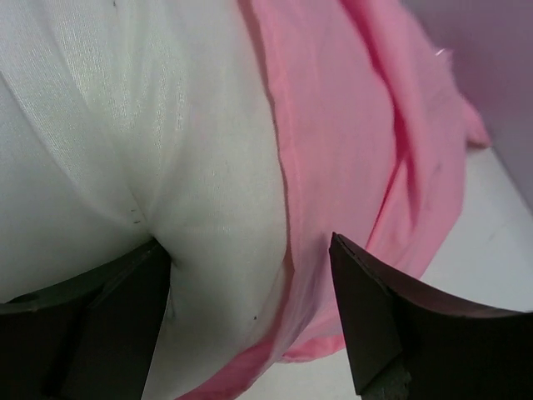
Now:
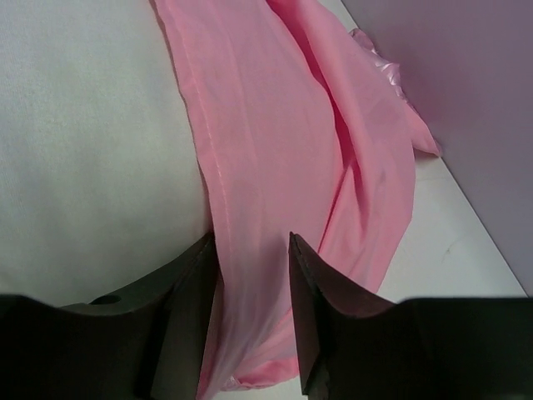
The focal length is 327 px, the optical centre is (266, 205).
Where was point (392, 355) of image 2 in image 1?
on the gripper
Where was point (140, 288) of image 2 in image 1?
on the gripper
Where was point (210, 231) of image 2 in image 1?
moved
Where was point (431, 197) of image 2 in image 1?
[479, 187]
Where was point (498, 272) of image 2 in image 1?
out of view
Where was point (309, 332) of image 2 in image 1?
on the gripper
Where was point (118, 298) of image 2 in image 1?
on the gripper
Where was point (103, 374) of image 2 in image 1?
on the gripper
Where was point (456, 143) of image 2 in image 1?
[509, 132]
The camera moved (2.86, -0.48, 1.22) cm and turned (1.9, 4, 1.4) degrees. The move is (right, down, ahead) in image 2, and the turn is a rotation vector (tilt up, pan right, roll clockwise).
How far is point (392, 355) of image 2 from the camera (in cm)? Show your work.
In image 1: it moves with the camera, so can't triangulate
Depth: about 3.8 cm
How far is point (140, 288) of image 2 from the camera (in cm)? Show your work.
In image 1: it moves with the camera, so can't triangulate
Depth: about 8.3 cm
